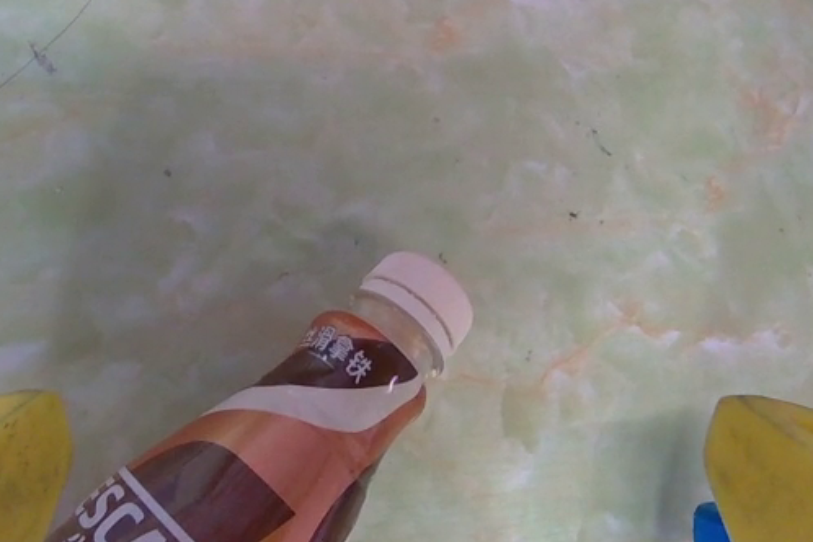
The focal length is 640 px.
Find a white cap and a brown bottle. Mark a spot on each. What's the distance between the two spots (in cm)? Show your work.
White cap: at (408, 279), depth ≈ 17.4 cm
Brown bottle: at (253, 488), depth ≈ 13.2 cm
Offset across the image ≈ 5.0 cm
Depth offset = 17.4 − 13.2 = 4.2 cm
Straight-line distance = √(offset across the image² + depth offset²) = √(5.0² + 4.2²) = 6.5 cm
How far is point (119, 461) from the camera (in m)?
0.169
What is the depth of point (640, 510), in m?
0.205
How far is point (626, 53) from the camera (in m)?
0.254
